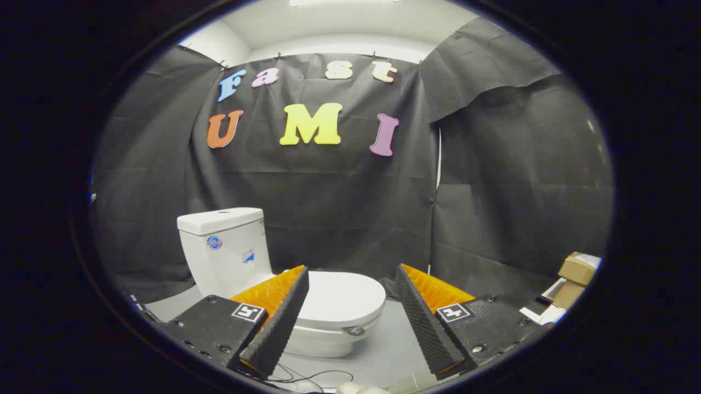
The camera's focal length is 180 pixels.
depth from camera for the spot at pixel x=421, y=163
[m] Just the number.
1.064
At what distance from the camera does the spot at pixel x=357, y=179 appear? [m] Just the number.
1.144
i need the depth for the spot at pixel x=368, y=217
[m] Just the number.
1.218
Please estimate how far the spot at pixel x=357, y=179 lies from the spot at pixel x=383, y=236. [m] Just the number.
0.505
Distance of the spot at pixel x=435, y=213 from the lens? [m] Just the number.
1.049
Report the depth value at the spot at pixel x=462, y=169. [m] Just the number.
0.822
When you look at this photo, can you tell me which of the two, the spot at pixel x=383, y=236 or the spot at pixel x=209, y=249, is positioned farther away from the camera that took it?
spot at pixel x=383, y=236
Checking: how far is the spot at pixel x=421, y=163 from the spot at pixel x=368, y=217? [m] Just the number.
0.553
